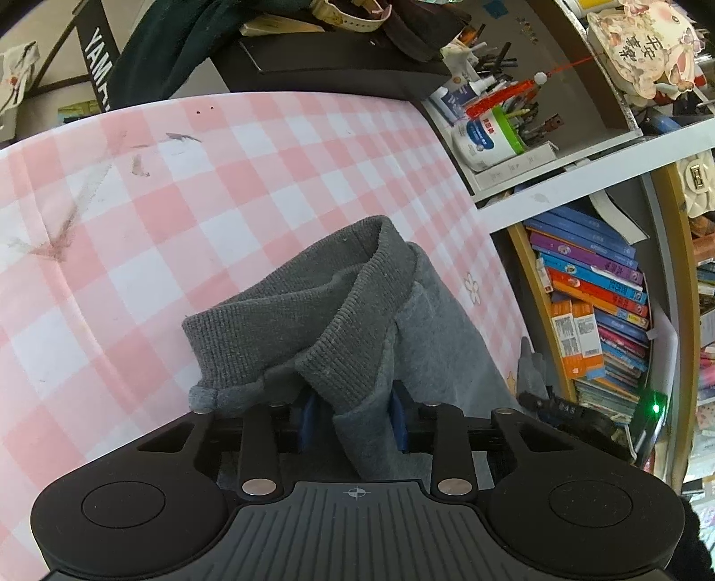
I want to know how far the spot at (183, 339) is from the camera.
~0.128 m

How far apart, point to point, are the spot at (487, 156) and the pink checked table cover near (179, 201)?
~0.483 m

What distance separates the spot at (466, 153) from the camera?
~0.481 m

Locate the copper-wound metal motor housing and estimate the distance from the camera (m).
The camera can't see the copper-wound metal motor housing from here.

